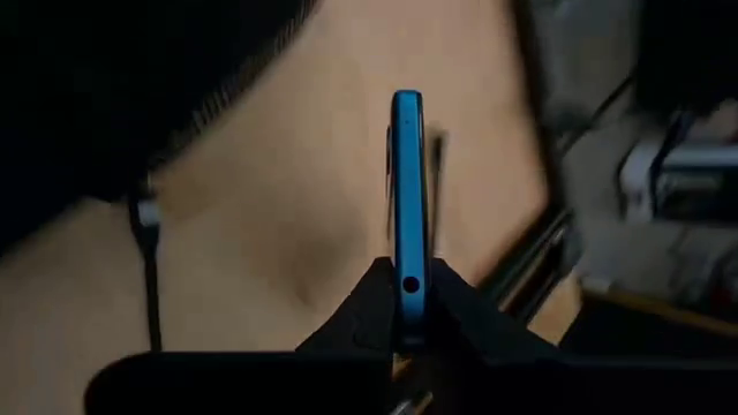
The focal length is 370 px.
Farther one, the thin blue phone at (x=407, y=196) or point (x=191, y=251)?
Point (x=191, y=251) is further away.
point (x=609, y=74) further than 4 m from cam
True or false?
false
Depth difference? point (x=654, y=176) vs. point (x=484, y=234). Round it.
Roughly 2.57 m.
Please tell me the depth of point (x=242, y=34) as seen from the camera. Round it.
It's roughly 0.21 m from the lens.
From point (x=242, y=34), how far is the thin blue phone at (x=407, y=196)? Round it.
roughly 0.17 m
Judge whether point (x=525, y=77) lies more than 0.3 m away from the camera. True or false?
true
